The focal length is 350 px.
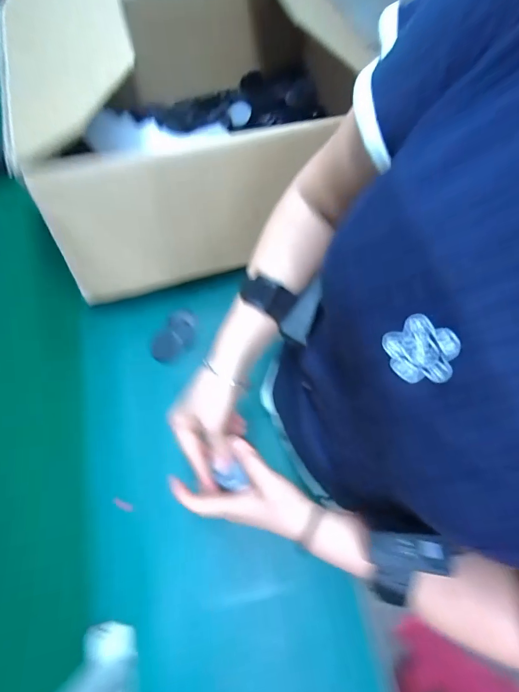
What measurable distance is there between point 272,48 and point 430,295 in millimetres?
951

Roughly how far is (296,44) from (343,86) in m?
0.235

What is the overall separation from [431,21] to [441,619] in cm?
42.7

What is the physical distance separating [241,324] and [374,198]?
7.05 inches

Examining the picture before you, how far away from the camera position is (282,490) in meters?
0.352

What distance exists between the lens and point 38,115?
1.004m

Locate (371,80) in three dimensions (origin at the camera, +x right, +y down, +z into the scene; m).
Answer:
(0.077, -0.184, 0.244)

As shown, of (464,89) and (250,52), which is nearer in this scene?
(464,89)

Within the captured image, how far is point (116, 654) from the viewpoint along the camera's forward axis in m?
0.432

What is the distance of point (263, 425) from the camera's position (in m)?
0.523

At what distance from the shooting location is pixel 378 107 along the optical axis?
241 mm

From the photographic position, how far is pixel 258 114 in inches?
29.67

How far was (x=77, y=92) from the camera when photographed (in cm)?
97.0

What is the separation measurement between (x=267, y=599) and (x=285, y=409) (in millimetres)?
318

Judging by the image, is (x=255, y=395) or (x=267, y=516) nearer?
(x=267, y=516)

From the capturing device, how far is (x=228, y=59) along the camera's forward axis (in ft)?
2.723

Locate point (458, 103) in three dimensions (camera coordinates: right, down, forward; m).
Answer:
(0.103, -0.126, 0.184)

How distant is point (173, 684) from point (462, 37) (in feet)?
2.389

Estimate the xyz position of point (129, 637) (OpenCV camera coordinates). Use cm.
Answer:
(-16.3, 36.7, 44.4)

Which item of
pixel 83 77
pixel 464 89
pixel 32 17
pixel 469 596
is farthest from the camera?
pixel 83 77

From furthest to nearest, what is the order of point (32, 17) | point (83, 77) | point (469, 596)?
point (83, 77) → point (32, 17) → point (469, 596)

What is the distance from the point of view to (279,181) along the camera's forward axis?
70.4 cm

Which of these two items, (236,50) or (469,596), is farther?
(236,50)
